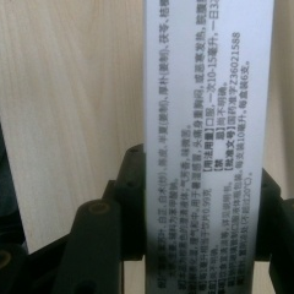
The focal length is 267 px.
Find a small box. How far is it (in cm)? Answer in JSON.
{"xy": [207, 123], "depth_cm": 6.6}
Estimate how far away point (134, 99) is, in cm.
17.5
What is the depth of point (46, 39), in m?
0.17
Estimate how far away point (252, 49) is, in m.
0.06
